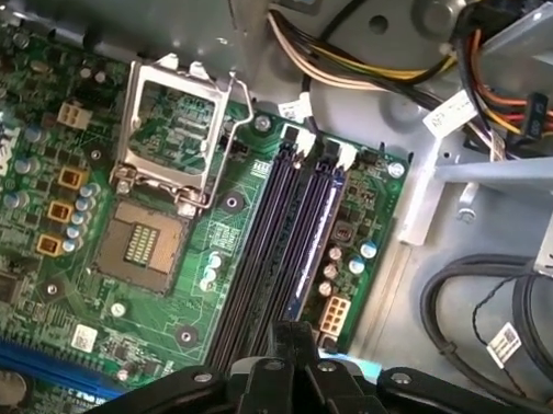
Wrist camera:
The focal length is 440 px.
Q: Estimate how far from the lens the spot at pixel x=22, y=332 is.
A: approx. 8.9 inches
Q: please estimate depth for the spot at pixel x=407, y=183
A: approx. 9.2 inches
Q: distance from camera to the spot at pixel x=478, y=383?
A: approx. 8.9 inches
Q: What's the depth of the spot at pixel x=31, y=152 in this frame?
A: approx. 8.7 inches
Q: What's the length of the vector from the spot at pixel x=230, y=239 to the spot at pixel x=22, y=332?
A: approx. 4.9 inches
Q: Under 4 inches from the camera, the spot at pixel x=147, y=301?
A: no
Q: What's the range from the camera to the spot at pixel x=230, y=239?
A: approx. 8.9 inches
